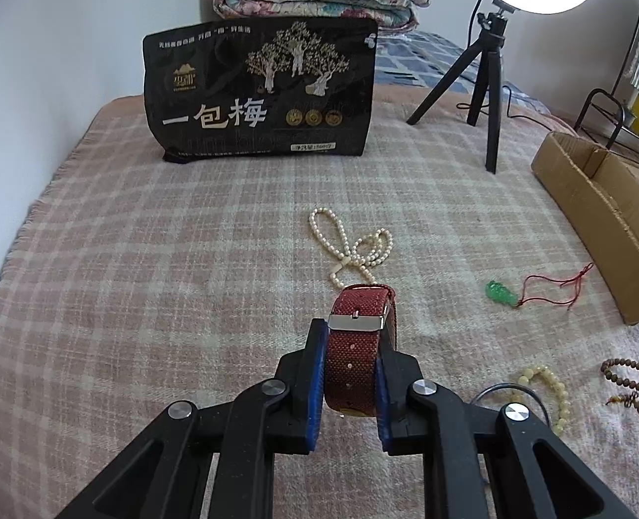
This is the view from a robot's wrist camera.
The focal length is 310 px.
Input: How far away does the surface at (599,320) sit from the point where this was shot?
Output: 19cm
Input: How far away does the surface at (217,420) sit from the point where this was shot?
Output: 7cm
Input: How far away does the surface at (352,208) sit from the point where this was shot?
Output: 26cm
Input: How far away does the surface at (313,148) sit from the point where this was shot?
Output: 30cm
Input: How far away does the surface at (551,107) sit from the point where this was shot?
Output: 144cm
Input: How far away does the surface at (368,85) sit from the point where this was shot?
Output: 26cm
